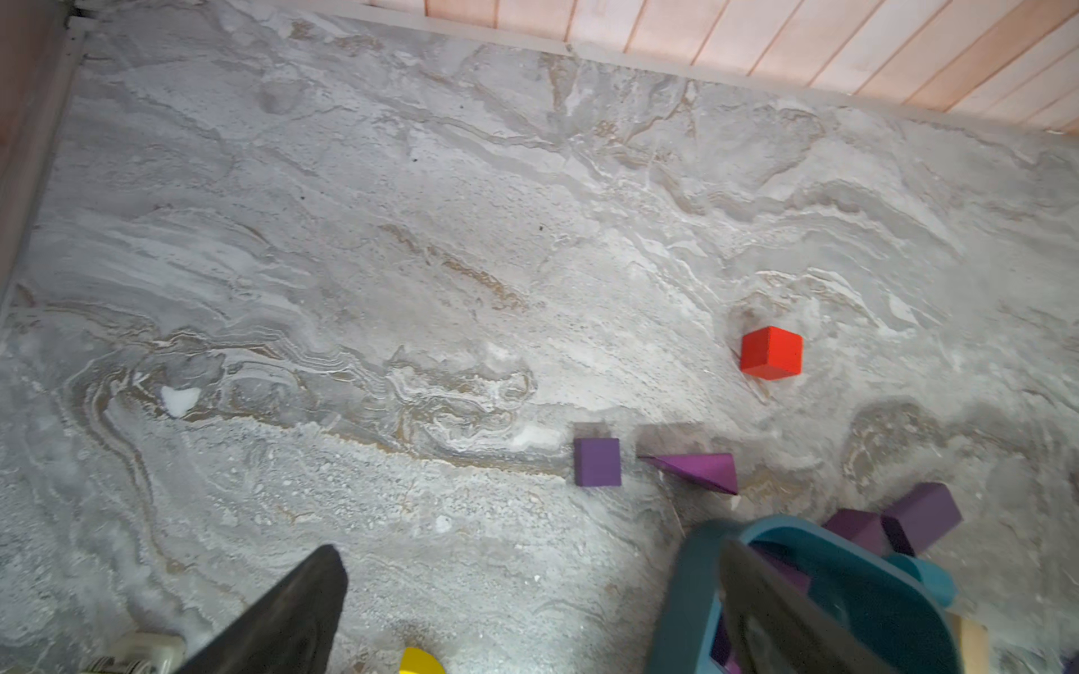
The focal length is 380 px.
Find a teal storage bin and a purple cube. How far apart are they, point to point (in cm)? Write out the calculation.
Teal storage bin: at (874, 597), depth ≈ 24.9 cm
Purple cube: at (597, 457), depth ≈ 25.5 cm
Offset across the image ≈ 20.1 cm
Depth offset = 25.5 − 24.9 = 0.6 cm
Straight-line distance = √(offset across the image² + depth offset²) = √(20.1² + 0.6²) = 20.1 cm
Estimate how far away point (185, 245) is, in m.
0.252
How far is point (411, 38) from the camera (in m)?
0.320
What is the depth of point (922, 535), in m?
0.288
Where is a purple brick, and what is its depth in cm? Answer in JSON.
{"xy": [923, 515], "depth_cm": 29.2}
